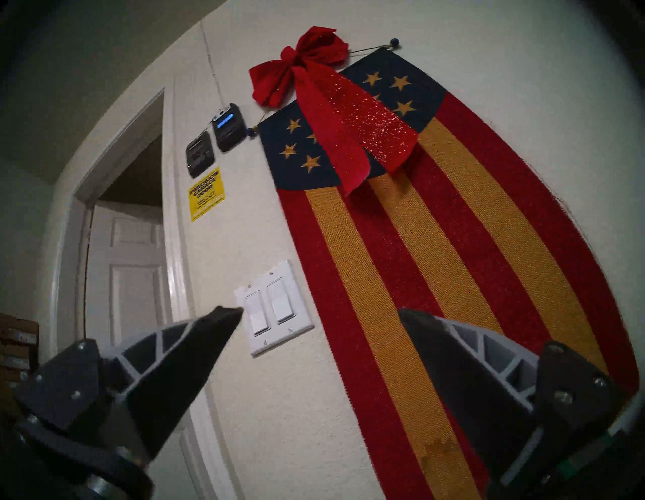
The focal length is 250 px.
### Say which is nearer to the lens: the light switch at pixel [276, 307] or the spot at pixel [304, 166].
The light switch at pixel [276, 307]

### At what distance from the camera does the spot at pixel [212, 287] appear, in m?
Approximately 0.446 m

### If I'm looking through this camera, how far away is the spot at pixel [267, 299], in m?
Approximately 0.384 m

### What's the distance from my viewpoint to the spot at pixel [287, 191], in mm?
Approximately 428 mm

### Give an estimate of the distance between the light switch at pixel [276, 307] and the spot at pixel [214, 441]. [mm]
Approximately 235 mm

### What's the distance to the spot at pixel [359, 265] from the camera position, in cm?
Approximately 33.9 cm

